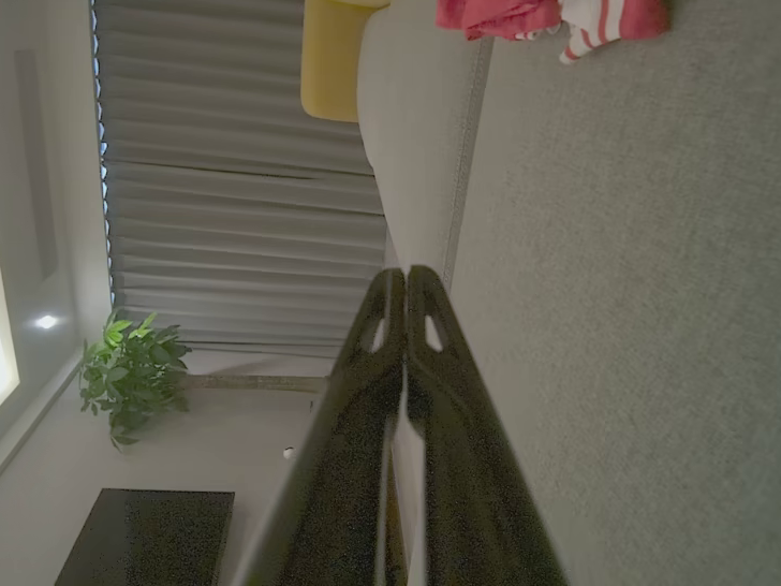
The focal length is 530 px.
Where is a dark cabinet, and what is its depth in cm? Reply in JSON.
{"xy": [152, 538], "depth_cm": 259.7}
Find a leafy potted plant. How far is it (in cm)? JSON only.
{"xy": [133, 374], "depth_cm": 333.3}
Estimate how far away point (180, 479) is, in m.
3.073
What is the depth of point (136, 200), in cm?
389.4
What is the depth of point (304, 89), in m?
2.949
